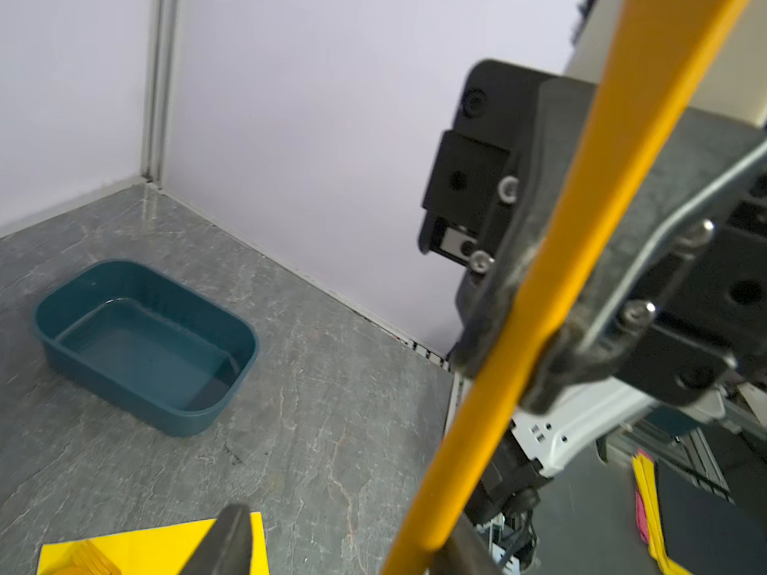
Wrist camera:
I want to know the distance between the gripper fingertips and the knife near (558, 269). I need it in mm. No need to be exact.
74
